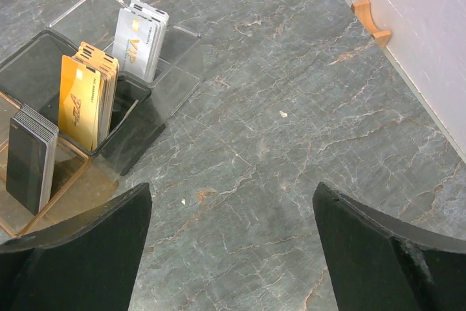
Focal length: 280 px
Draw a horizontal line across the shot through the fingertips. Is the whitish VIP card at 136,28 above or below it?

above

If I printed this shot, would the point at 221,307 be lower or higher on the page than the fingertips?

lower

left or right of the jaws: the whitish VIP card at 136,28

left

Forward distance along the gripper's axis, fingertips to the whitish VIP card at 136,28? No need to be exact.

0.22 metres

